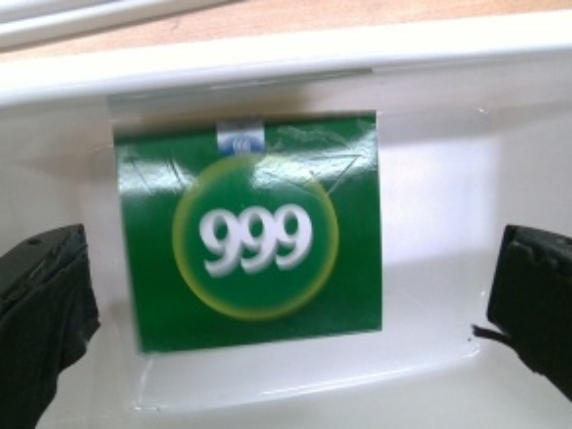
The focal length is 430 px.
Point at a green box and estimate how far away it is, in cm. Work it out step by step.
Position in the image: (251, 222)
Opposite edges: (127, 244), (378, 220)
Size in pixels = √((378 − 127)² + (244 − 220)²) = 252 px
Real size ≈ 8.0 cm
Depth = focal length × real size / size in pixels = 430 × 8.0 / 252 = 13.7 cm
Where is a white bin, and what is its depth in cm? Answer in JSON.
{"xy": [343, 388], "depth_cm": 24.6}
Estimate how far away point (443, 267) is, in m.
0.239
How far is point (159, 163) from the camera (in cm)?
12.8
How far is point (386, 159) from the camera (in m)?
0.221
